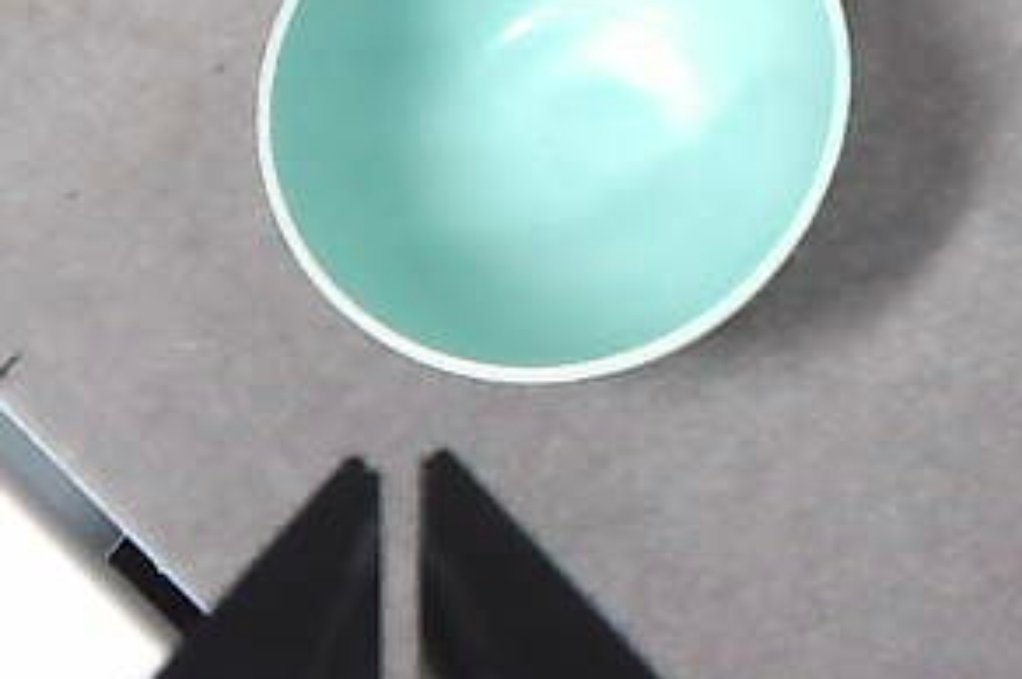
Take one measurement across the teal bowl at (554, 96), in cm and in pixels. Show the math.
True span ≈ 11.5 cm
Opposite edges: (260, 99), (848, 99)
Apparent span = 848 - 260 = 588 px
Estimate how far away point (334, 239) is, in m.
0.322
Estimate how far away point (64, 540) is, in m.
0.374
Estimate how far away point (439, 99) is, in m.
0.373
